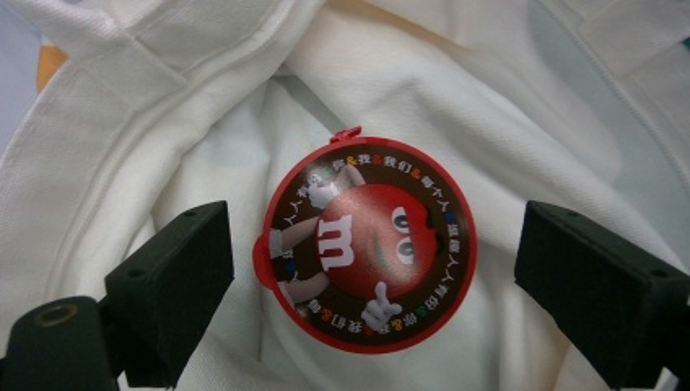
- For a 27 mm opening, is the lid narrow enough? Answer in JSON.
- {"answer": false}
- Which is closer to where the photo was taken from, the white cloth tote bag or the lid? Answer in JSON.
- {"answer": "lid"}
